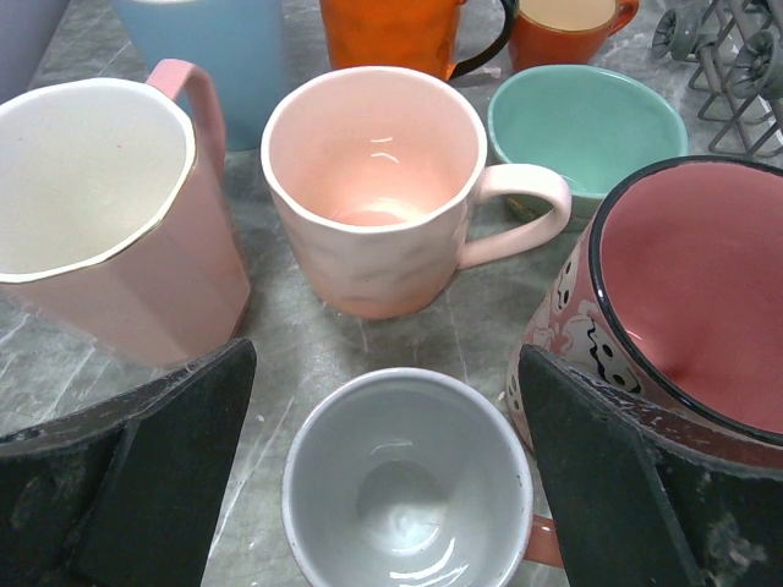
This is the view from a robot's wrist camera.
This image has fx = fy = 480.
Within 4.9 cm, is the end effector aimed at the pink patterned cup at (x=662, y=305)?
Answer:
No
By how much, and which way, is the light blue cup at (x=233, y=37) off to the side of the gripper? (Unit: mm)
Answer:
79 mm left
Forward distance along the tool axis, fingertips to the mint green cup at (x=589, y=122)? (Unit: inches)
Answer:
Approximately 6.3 in
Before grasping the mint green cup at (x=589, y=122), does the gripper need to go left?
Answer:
No
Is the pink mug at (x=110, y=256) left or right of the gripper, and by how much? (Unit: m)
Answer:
0.081 m left
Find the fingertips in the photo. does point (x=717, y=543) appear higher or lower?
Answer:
Lower
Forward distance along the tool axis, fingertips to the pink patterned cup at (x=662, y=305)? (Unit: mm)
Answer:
Approximately 49 mm
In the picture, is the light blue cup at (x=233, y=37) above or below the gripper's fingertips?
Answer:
Above
